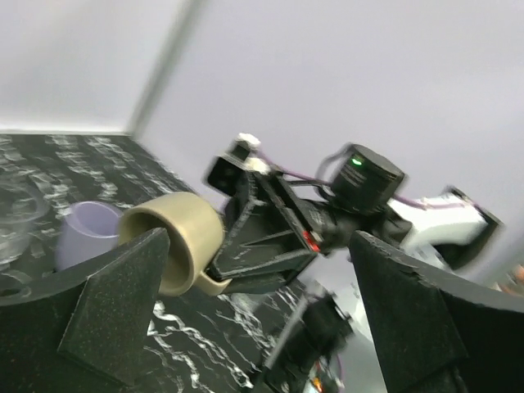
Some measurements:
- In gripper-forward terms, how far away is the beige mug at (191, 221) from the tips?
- about 4.3 centimeters
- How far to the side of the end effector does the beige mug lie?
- left 4.5 centimeters
